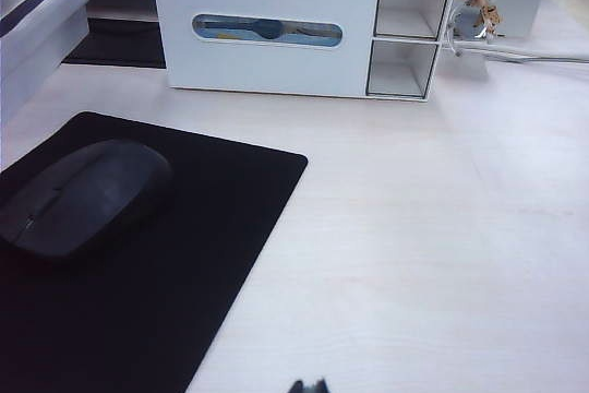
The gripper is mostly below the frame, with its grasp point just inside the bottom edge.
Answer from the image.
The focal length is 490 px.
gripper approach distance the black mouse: 168 mm
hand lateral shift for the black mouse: Left 135 mm
